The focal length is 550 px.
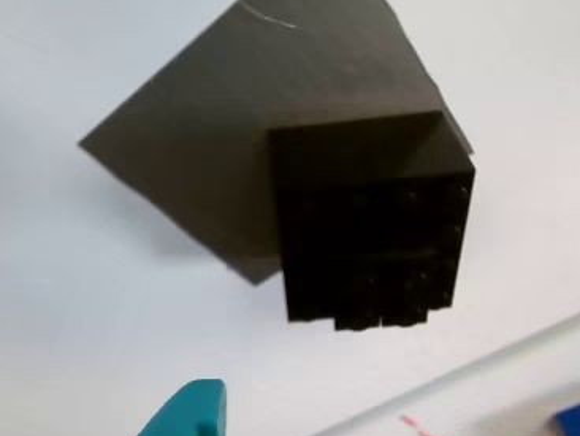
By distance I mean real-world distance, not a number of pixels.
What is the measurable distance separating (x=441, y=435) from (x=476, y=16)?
120 mm

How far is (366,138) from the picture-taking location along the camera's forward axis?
0.307 feet

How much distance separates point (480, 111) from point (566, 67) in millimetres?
14

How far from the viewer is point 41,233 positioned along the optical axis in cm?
10.4

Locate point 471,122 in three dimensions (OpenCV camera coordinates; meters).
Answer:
(0.032, -0.016, 0.100)

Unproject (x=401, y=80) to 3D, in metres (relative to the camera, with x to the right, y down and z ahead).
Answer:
(0.018, -0.022, 0.094)

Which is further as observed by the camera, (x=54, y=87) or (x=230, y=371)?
(x=230, y=371)

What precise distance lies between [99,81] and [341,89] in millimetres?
39

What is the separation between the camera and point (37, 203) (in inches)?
3.94

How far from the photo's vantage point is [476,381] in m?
0.15

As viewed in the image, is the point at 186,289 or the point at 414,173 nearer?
the point at 414,173

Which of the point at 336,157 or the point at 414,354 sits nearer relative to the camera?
the point at 336,157

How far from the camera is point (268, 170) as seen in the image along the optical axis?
3.99 inches

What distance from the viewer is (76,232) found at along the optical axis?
4.12 inches

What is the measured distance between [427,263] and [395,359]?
5.6cm

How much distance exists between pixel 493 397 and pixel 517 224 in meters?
0.06

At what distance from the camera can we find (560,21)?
0.09 m

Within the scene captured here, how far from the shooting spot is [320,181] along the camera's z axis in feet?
0.28

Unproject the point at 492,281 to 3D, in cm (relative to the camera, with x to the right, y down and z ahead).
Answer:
(4.5, 1.4, 12.5)

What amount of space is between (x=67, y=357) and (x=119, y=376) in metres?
0.01

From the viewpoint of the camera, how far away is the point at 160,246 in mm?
109
